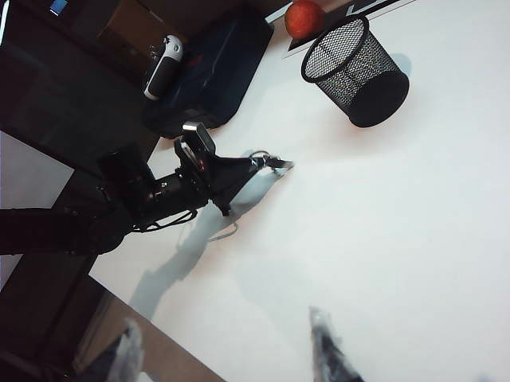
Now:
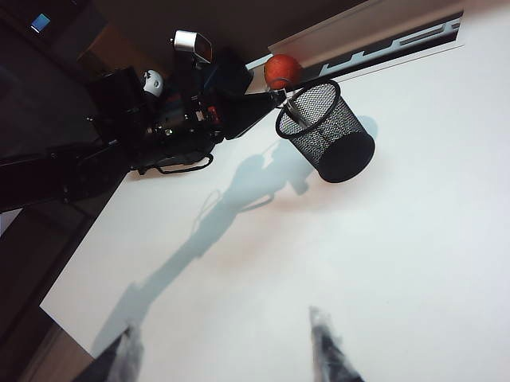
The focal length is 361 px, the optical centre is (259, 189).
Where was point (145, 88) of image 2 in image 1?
[165, 54]
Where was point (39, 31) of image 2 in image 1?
[58, 14]
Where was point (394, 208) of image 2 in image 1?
[433, 146]
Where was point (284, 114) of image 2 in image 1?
[310, 57]
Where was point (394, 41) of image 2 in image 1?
out of view
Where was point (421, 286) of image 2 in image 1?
[464, 222]
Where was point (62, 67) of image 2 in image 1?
[84, 47]
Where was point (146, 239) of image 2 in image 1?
hidden
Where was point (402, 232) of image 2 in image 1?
[442, 170]
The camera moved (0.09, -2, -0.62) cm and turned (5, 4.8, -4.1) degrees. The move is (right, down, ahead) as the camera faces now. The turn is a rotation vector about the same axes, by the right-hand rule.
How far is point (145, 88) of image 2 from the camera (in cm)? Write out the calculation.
In image 1: (165, 54)
Lens distortion: small
Corrected for the turn = (165, 54) rotated by (-5, -4.8, 4.1) degrees = (144, 79)
Disparity in y = 79 - 88 = -9 px, too small to triangulate
Depth by eye ≈ 87.2 cm
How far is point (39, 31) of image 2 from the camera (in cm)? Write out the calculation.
In image 1: (58, 14)
Lens distortion: small
Corrected for the turn = (58, 14) rotated by (-5, -4.8, 4.1) degrees = (38, 29)
Disparity in y = 29 - 31 = -2 px, too small to triangulate
Depth by eye ≈ 277.1 cm
